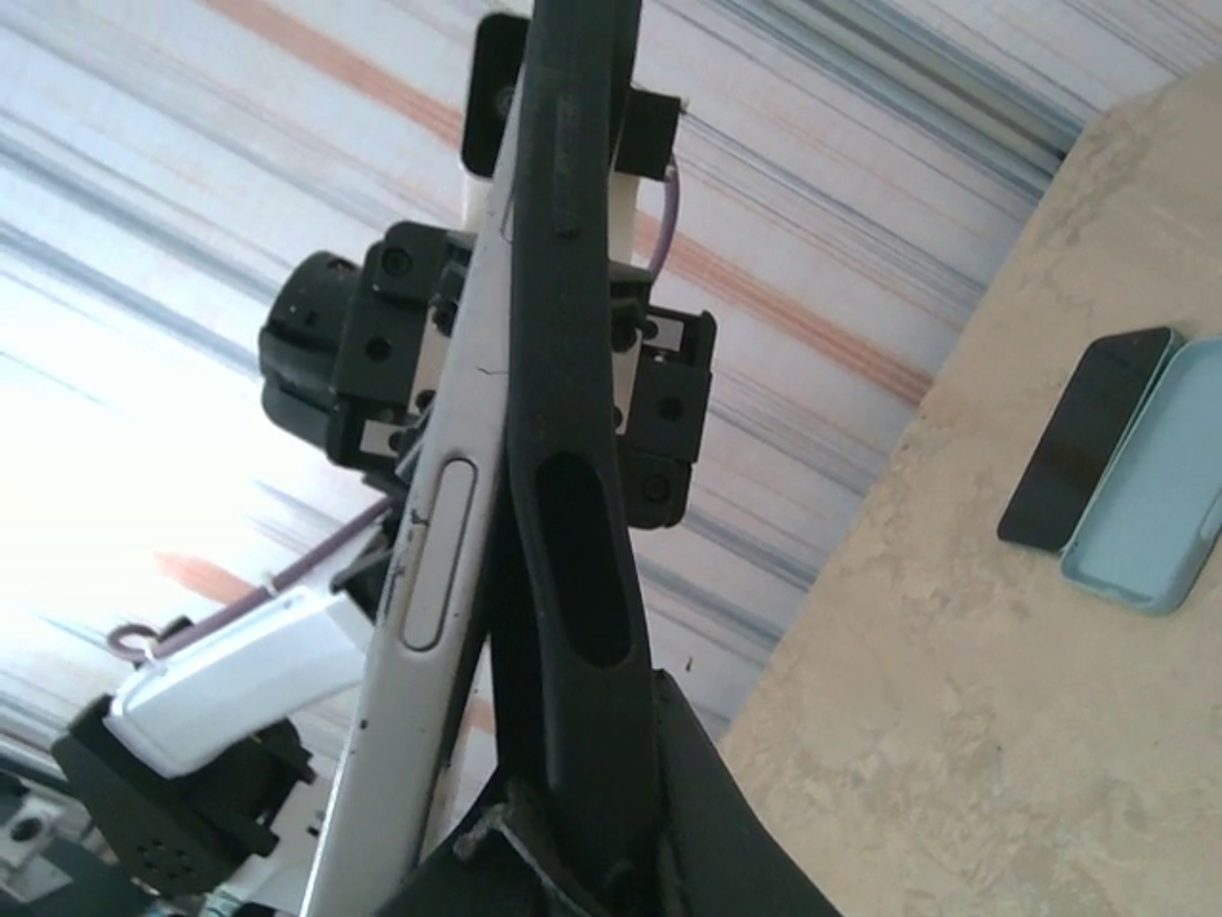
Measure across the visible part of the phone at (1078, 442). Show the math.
Physical size ~ 14.8 cm
Edges: (1019, 545), (1143, 330)
Size in pixels = sqrt((1143 - 1019)**2 + (545 - 330)**2) = 248 px
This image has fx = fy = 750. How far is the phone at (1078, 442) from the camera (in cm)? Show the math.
Distance from the camera = focal length * physical size / size in pixels = 750 * 14.8 / 248 = 44.8 cm
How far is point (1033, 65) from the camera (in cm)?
64.4
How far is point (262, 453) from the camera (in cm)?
76.2
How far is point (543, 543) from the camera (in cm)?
7.2
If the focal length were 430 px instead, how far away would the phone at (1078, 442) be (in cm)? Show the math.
Distance from the camera = focal length * physical size / size in pixels = 430 * 14.8 / 248 = 25.7 cm
